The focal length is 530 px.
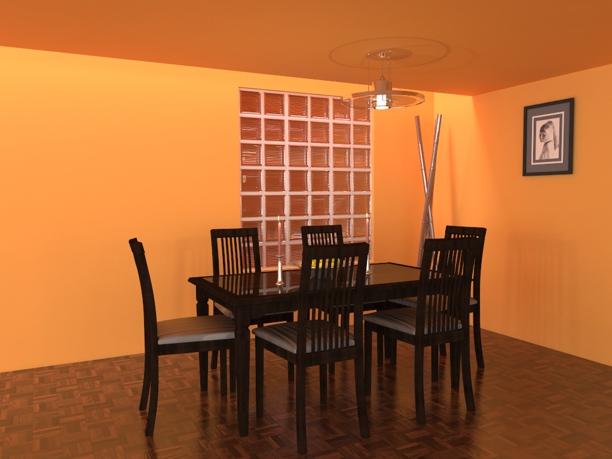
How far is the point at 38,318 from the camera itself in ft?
10.1

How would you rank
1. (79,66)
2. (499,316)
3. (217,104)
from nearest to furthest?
(79,66) < (217,104) < (499,316)

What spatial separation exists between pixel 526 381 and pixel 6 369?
2873 millimetres

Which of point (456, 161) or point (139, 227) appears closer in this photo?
point (139, 227)

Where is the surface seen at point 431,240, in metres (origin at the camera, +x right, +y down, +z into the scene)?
(0.53, 0.05, 2.23)

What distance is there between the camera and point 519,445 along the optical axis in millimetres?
2083

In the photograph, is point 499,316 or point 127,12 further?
point 499,316

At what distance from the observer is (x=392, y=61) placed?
2885 mm

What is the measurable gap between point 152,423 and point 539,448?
1.55 m

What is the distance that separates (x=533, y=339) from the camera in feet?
11.5

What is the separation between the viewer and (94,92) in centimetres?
314

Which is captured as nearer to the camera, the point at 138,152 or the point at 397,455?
the point at 397,455

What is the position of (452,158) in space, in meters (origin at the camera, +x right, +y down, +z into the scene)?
(1.14, -0.56, 4.13)

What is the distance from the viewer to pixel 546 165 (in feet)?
11.0

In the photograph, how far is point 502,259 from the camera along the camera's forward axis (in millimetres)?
3722

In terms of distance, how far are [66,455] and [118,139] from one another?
1853 millimetres

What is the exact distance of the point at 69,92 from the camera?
3077 mm

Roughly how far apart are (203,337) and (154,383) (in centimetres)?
27

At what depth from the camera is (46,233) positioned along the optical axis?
3.06 meters

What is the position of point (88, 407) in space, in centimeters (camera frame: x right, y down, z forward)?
(-102, 84, 249)

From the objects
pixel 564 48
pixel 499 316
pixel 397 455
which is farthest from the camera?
pixel 499 316

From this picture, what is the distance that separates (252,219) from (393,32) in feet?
5.57

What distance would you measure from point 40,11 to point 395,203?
2802 mm
